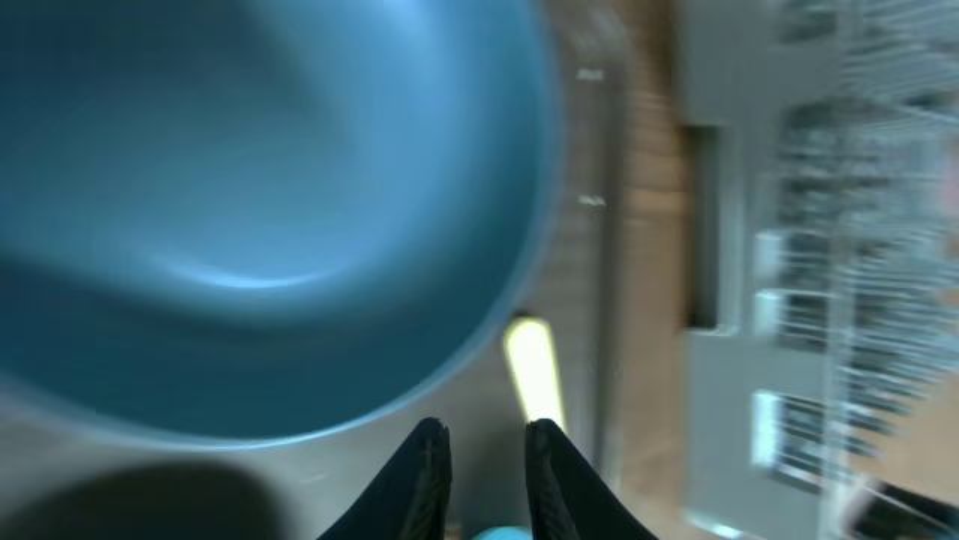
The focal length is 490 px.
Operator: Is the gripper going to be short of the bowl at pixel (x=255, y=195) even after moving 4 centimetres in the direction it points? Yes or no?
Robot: yes
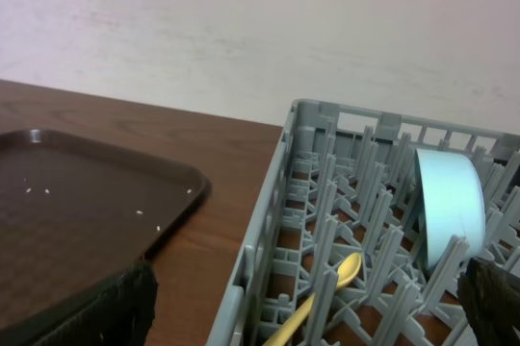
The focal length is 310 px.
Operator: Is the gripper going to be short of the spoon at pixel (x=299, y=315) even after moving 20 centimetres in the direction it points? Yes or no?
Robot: no
